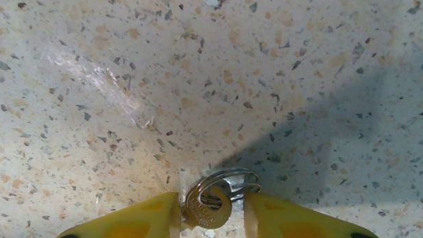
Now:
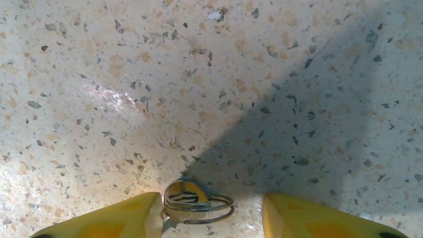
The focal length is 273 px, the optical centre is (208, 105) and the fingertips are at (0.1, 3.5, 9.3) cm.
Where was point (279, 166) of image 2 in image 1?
[252, 161]
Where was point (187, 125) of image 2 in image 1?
[168, 110]
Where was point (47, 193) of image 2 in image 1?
[6, 162]
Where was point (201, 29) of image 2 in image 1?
[197, 14]
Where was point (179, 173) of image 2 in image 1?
[152, 156]
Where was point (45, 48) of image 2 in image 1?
[22, 5]
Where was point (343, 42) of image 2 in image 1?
[332, 50]
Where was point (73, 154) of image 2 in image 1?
[41, 124]
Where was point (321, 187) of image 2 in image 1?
[288, 184]
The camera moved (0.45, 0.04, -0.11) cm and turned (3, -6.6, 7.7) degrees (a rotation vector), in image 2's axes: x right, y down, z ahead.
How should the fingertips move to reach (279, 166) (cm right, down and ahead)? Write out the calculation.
Same point in image 1: (252, 161)
Lens distortion: small
Corrected for the turn = (252, 161) rotated by (-3, 6.6, -7.7) degrees = (294, 169)
Disparity in x = 294 − 279 = 15 px
Pixels from centre = 294 − 208 = 86 px
Depth = (focal length × move right − pixels from centre × move ahead) / disparity = (273 × 0.45 − 86 × (-0.11)) / 15 = (122.85 − (-9.46)) / 15 = 132.31 / 15 = 8.8 cm
Right of the camera = (x − centre x) × depth / focal length = (279 − 208) × 8.8 / 273 = 2.3 cm
Down from the camera = (y − centre y) × depth / focal length = (166 − 105) × 8.8 / 273 = 2.0 cm
Offset = (right, down, depth) − fingertips = (2.3, 2.0, 8.8) − (0.1, 3.5, 9.3) = (2.2, -1.5, -0.5) cm
Would closing now pinch that exact spot? maybe
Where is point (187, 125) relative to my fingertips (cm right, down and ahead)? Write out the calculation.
Same point in image 1: (168, 110)
Lens distortion: small
Corrected for the turn = (168, 110) rotated by (-3, 6.6, -7.7) degrees = (202, 127)
Disparity in x = 202 − 187 = 15 px
Pixels from centre = 202 − 208 = -6 px
Depth = (focal length × move right − pixels from centre × move ahead) / disparity = (273 × 0.45 − (-6) × (-0.11)) / 15 = (122.85 − 0.66) / 15 = 122.19 / 15 = 8.1 cm
Right of the camera = (x − centre x) × depth / focal length = (187 − 208) × 8.1 / 273 = -0.6 cm
Down from the camera = (y − centre y) × depth / focal length = (125 − 105) × 8.1 / 273 = 0.6 cm
Offset = (right, down, depth) − fingertips = (-0.6, 0.6, 8.1) − (0.1, 3.5, 9.3) = (-0.7, -2.9, -1.2) cm
Would closing now pinch that exact spot? no
